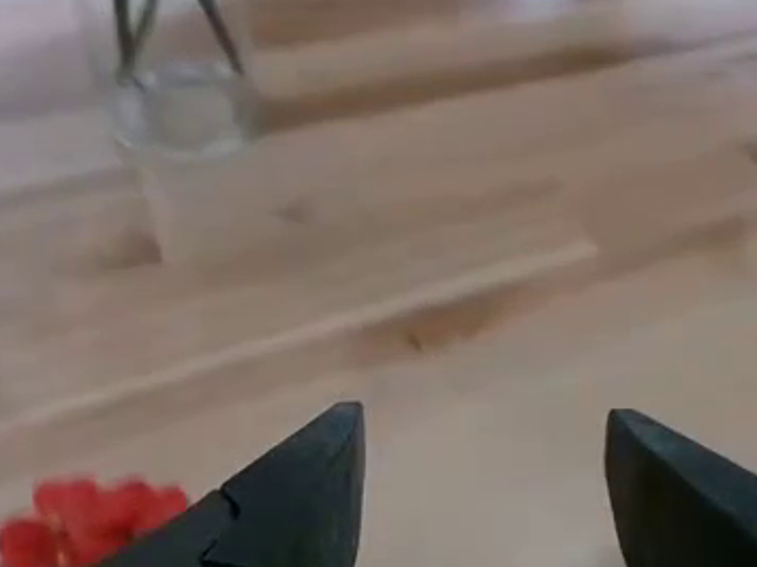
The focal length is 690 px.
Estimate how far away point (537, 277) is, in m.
0.26
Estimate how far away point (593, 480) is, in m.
0.22
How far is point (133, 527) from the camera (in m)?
0.19
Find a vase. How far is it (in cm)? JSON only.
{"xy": [161, 24], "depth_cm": 28.4}
